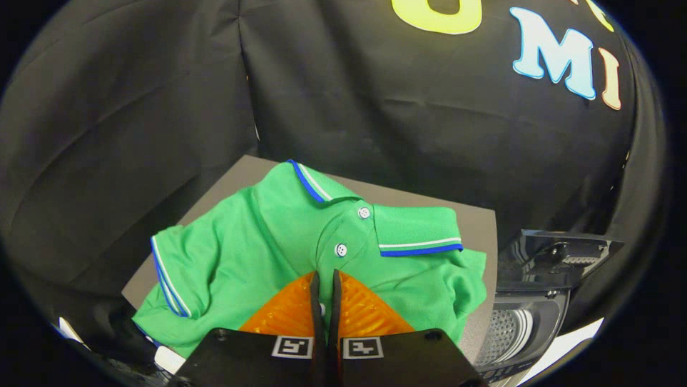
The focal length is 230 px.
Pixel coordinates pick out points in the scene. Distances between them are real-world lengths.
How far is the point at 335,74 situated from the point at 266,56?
0.795 feet

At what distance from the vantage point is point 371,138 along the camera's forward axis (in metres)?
0.822

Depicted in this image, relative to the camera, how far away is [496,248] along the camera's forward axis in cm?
23.7

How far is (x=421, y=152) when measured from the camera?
2.640ft

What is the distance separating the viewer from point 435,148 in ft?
2.556

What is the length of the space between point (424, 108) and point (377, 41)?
0.972 ft

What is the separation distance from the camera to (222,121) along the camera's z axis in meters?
0.674

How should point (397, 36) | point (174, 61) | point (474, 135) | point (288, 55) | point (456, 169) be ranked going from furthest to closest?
point (456, 169) → point (474, 135) → point (288, 55) → point (397, 36) → point (174, 61)

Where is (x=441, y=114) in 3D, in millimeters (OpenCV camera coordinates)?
(332, -296, 690)

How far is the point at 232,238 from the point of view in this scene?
0.640 ft

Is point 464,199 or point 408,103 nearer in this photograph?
point 408,103

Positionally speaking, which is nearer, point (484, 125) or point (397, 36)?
point (397, 36)

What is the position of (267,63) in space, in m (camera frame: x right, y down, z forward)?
(-0.245, -0.485, 0.619)

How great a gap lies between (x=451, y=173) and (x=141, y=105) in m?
1.077

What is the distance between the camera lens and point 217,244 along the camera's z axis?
191 millimetres

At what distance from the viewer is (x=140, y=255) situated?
0.586m

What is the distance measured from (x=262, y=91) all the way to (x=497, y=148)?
2.838 ft

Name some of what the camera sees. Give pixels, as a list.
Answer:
- green polo shirt (270, 251)
- washing machine (523, 333)
